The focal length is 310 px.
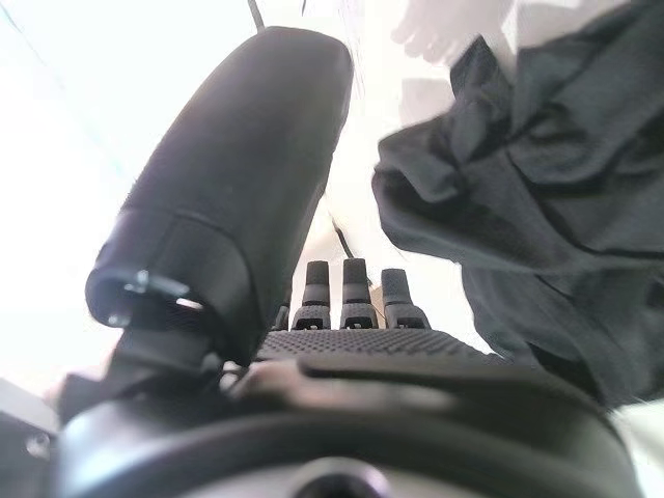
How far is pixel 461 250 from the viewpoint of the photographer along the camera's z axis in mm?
279

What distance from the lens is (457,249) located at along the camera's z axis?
283mm

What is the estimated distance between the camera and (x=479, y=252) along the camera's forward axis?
26.4 cm

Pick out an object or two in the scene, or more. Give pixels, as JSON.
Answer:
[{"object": "black garment", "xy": [540, 187]}]

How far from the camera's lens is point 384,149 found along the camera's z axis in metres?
0.371
